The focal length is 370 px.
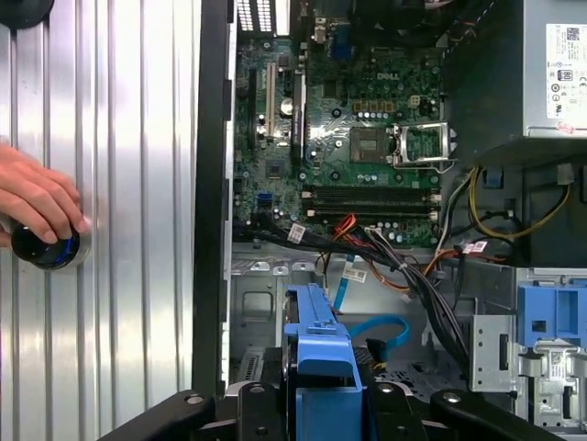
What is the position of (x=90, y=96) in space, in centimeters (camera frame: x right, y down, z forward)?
(-24.6, -15.7, 44.2)

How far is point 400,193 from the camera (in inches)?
16.64

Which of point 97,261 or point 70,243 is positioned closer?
point 70,243

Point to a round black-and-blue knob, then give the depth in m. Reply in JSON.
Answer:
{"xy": [46, 253], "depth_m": 0.392}

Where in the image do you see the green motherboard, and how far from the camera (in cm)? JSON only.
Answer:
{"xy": [358, 110], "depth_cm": 43.0}

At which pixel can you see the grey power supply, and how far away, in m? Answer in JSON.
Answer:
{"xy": [550, 74], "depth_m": 0.295}

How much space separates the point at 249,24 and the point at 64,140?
26.3 centimetres

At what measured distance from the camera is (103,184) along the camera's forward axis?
0.44 metres

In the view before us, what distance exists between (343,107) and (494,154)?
17.2 centimetres

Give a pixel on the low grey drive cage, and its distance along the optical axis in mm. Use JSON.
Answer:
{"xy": [495, 355], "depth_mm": 284}

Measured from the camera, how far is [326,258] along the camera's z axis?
37.8cm

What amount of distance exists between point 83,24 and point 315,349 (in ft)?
1.68

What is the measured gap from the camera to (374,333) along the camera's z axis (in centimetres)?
43.8

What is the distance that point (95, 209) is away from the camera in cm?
44.1

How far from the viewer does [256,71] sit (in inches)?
16.81

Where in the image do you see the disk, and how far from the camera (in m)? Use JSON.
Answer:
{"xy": [316, 344], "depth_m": 0.119}

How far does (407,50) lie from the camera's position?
1.420ft

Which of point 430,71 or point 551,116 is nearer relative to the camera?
point 551,116

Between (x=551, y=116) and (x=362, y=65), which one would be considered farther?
(x=362, y=65)

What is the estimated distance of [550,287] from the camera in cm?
27.9

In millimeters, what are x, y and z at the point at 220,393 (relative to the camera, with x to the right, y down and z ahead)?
(-53, 126, 271)

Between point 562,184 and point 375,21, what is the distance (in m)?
0.25

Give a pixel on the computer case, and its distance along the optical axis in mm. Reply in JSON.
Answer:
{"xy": [212, 184], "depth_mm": 270}
